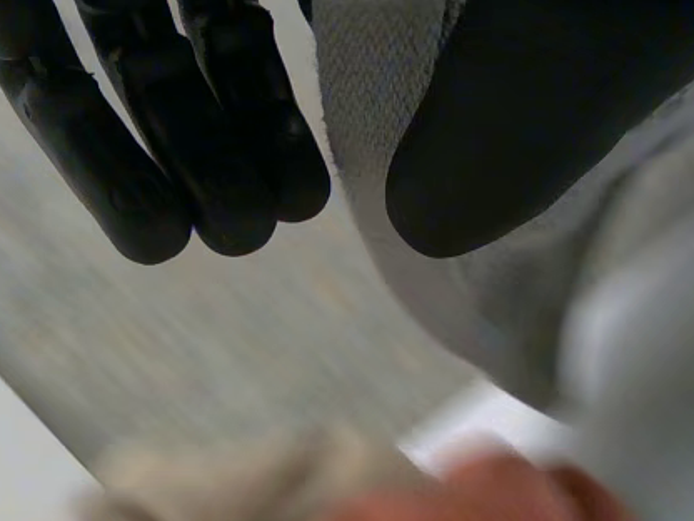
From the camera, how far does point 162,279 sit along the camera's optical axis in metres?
0.53

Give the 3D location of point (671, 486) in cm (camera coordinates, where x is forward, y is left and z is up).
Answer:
(33.6, -16.2, -11.4)

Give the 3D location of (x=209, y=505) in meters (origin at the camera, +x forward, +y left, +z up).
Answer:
(0.220, 0.047, -0.084)

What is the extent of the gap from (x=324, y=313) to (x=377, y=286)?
49 millimetres

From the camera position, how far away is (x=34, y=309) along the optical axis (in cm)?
51.8

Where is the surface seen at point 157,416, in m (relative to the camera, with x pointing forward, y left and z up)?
(0.543, 0.160, -0.132)

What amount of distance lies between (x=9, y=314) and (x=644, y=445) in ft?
1.53

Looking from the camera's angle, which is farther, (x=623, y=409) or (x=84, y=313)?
(x=84, y=313)

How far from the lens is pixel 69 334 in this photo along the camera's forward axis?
525mm

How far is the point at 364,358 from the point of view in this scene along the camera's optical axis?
1.810 ft

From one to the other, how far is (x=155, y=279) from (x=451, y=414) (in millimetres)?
273

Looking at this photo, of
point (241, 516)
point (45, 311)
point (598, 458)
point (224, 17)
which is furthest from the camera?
point (45, 311)

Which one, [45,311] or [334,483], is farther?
[45,311]

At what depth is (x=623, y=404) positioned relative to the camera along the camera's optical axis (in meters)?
0.41

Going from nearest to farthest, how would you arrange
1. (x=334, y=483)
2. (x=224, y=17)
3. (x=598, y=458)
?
1. (x=224, y=17)
2. (x=334, y=483)
3. (x=598, y=458)

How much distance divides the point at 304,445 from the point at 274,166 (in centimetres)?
18.4

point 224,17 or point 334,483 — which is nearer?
point 224,17

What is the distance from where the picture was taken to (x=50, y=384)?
529 mm

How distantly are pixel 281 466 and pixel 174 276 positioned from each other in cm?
29.6

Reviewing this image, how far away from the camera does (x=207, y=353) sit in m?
0.54

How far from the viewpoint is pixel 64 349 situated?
20.72 inches

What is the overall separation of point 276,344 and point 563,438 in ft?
0.76

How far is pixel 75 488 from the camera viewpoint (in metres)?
0.53
